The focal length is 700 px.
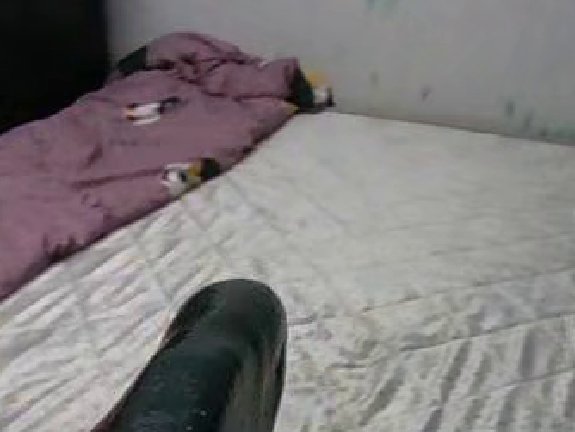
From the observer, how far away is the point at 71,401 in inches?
27.24

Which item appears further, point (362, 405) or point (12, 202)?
point (12, 202)

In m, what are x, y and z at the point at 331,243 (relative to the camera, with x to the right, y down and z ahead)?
(0.062, 0.040, 0.993)

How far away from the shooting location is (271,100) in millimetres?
1509

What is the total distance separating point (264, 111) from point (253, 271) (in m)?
0.592

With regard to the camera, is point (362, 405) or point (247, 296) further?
point (362, 405)

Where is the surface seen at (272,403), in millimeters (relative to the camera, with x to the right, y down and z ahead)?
(-2, 26, 97)

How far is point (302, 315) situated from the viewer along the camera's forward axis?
81.6cm

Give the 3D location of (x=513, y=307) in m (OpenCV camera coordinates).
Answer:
(0.275, 0.111, 0.823)

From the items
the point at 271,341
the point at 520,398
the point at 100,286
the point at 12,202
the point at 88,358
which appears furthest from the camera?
the point at 12,202

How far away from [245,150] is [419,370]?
0.704 metres

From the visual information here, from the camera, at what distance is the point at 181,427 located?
64mm

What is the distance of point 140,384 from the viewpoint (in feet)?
0.239

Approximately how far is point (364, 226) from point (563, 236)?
29.9cm

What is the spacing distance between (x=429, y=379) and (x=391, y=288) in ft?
0.626

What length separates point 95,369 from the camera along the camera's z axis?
73.8cm

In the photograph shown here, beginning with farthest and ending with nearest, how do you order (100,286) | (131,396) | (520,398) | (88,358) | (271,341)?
1. (100,286)
2. (88,358)
3. (520,398)
4. (271,341)
5. (131,396)

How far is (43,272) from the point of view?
0.935m

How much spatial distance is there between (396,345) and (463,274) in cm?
19.2

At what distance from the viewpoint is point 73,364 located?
74.9cm

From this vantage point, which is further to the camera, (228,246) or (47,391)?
(228,246)

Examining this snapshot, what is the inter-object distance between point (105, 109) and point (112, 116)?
0.027 m

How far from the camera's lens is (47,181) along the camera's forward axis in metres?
1.129
